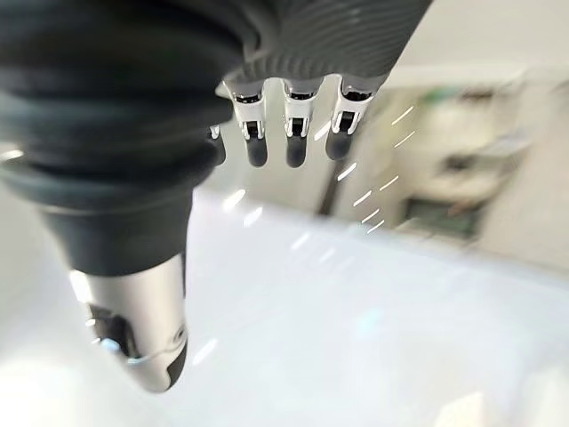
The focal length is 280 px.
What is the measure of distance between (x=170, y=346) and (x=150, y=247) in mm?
37

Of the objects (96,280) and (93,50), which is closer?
(93,50)

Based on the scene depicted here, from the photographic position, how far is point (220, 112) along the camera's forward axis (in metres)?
0.066

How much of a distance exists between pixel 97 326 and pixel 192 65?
67mm

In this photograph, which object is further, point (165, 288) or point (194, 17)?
point (165, 288)

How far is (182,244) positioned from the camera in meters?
0.076

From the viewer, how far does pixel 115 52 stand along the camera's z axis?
45 millimetres

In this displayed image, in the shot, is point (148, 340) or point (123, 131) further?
point (148, 340)

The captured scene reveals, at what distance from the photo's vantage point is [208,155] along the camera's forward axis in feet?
0.228

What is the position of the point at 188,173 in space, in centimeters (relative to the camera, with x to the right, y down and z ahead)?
(-1.9, -1.2, 6.5)

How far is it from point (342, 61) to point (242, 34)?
39mm

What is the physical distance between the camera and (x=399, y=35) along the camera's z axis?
78 millimetres

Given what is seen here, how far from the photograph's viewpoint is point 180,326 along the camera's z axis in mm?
89

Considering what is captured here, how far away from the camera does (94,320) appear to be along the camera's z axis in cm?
7.3

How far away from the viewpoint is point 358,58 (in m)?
0.085

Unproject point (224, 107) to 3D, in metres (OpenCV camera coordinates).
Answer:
(-0.011, -0.028, 0.067)

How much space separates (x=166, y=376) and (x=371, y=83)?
0.414 feet

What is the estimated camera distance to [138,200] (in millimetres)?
57

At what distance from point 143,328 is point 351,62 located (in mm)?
99

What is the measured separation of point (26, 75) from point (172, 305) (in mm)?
60

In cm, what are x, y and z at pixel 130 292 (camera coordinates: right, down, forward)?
(-3.4, 1.6, 6.9)
